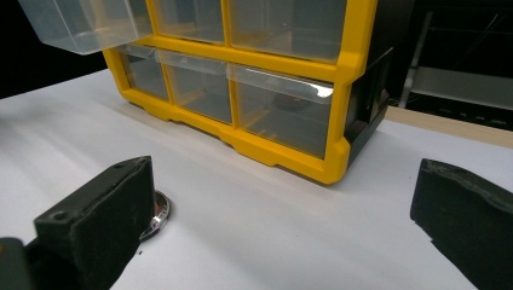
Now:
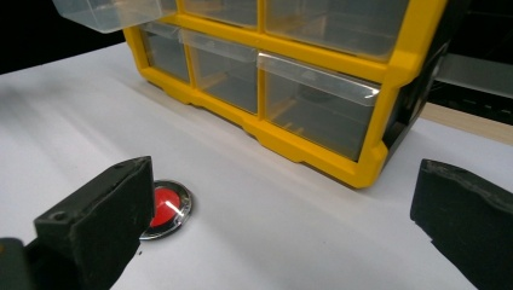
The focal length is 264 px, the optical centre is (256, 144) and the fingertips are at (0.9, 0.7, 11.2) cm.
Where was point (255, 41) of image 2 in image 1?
[224, 55]
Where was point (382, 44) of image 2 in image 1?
[332, 49]
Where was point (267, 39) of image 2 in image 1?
[234, 52]
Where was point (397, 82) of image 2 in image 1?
[346, 80]
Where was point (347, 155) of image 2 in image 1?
[316, 154]
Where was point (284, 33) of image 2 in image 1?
[249, 46]
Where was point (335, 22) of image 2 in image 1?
[296, 35]
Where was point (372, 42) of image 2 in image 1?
[324, 49]
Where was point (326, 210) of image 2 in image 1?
[298, 207]
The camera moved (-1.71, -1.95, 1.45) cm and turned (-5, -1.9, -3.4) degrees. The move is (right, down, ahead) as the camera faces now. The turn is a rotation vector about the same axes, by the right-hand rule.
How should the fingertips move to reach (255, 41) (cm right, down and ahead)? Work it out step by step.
Same point in image 1: (224, 55)
Lens distortion: small
Corrected for the turn = (224, 55) rotated by (5, 1.9, 3.4) degrees = (238, 27)
Shift in x = 238 - 255 = -17 px
Pixels from centre = 238 - 256 = -18 px
Depth = (focal length × move right - pixels from centre × move ahead) / shift = (264 × (-1.71) - (-18) × 1.45) / (-17) = (-451.44 - (-26.1)) / (-17) = -425.34 / (-17) = 25.0 cm
Right of the camera = (x - centre x) × depth / focal length = (255 - 256) × 25.0 / 264 = -0.1 cm
Down from the camera = (y - centre y) × depth / focal length = (41 - 144) × 25.0 / 264 = -9.8 cm
From the fingertips = (right, down, depth) - fingertips = (-0.1, -9.8, 25.0) - (0.9, 0.7, 11.2) = (-1.0, -10.5, 13.8) cm
Between the fingers? no
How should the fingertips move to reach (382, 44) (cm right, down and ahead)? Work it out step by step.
Same point in image 1: (332, 49)
Lens distortion: small
Corrected for the turn = (332, 49) rotated by (5, 1.9, 3.4) degrees = (351, 26)
Shift in x = 351 - 382 = -31 px
Pixels from centre = 351 - 256 = 95 px
Depth = (focal length × move right - pixels from centre × move ahead) / shift = (264 × (-1.71) - 95 × 1.45) / (-31) = (-451.44 - 137.75) / (-31) = -589.19 / (-31) = 19.0 cm
Right of the camera ≈ 9.2 cm
Down from the camera ≈ -7.3 cm
From the fingertips = (right, down, depth) - fingertips = (9.2, -7.3, 19.0) - (0.9, 0.7, 11.2) = (8.3, -8.0, 7.8) cm
Between the fingers? no
